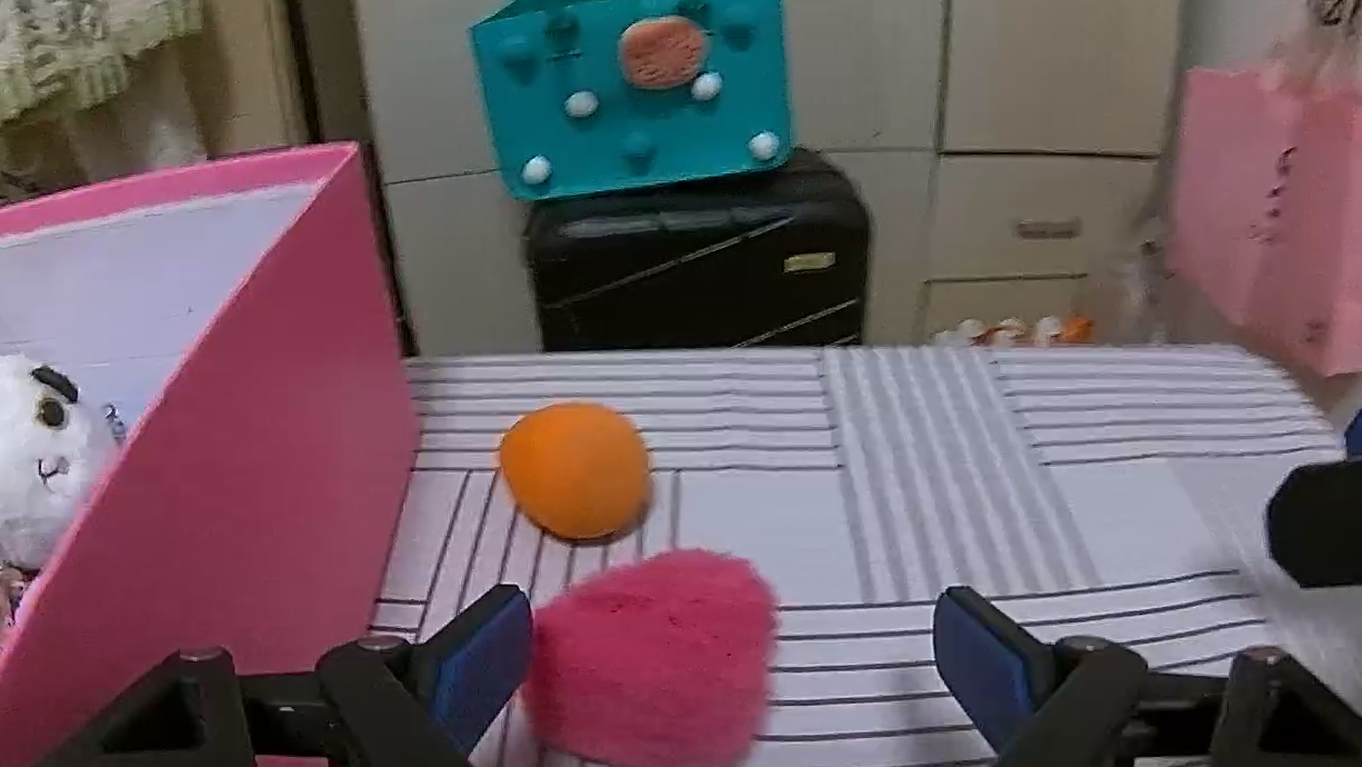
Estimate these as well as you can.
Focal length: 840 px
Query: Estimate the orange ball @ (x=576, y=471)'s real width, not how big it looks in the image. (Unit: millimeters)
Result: Probably around 44 mm.
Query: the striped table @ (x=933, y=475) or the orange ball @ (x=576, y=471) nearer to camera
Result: The orange ball, by the look of it.
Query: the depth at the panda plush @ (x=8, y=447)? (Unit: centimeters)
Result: Maybe 18.9 cm.
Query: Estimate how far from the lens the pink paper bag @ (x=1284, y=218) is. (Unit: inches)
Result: 27.4 in.
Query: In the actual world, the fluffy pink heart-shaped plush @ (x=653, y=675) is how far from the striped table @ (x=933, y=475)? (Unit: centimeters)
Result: My estimate is 14.0 cm.
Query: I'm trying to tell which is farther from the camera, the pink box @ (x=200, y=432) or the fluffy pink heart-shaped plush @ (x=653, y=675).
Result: Looks like the fluffy pink heart-shaped plush.
